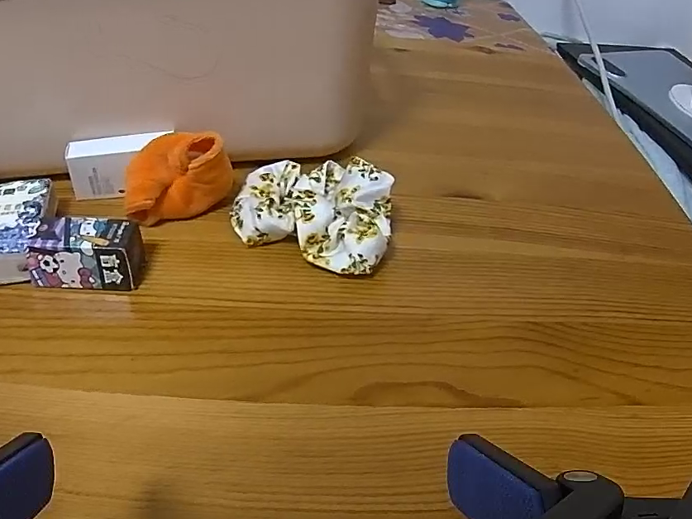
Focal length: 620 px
Would the gripper, opening to 0.1 m, be too small for the orange cloth at [178, 176]? Answer yes or no. Answer: No.
Is it left or right that the white box at [95, 161] needs to move in order to be horizontally centred in the image? Answer: right
the spot where the orange cloth at [178, 176] is: what camera-relative move (left/right, up/down, forward/back) gets the white box at [95, 161] there? [meters] Positive means right and up and forward. Answer: (+0.046, -0.012, -0.014)
